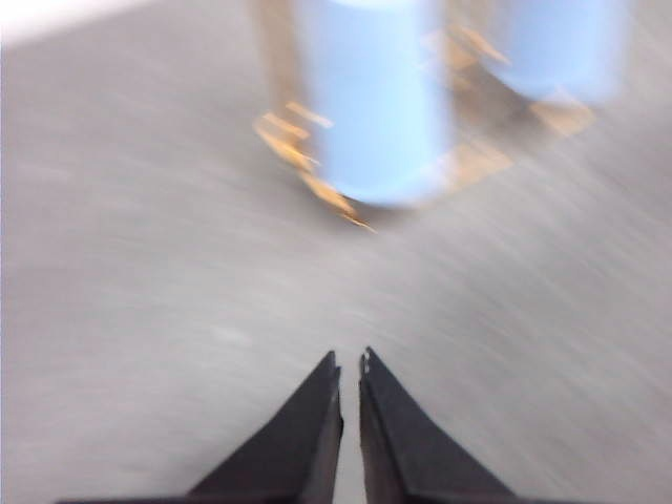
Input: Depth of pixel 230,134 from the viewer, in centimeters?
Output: Depth: 41.6 cm.
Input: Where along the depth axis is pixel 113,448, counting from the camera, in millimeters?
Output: 254 mm or so.
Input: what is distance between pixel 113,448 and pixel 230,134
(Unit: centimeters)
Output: About 26.3 cm apart.
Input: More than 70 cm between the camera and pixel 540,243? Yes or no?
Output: no
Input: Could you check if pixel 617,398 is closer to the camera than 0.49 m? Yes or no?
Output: yes
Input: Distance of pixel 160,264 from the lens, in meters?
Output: It's roughly 0.331 m from the lens.
